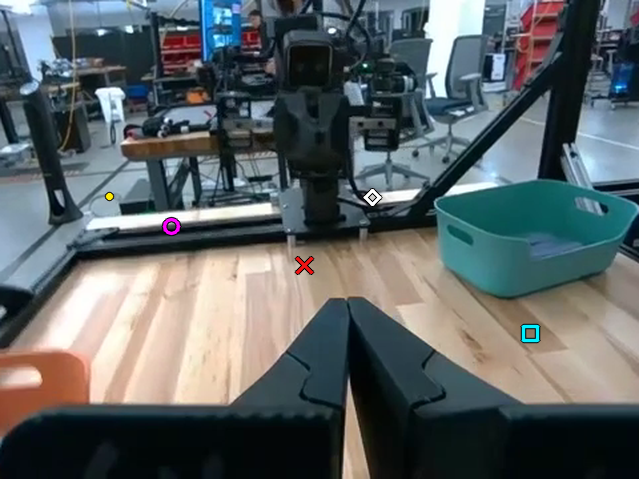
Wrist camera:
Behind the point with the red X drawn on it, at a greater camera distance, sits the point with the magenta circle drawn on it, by 10.5 cm.
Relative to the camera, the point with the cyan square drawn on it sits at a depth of 41.8 cm.
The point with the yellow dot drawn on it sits 347.8 cm from the camera.
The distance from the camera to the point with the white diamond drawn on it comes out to 75.9 cm.
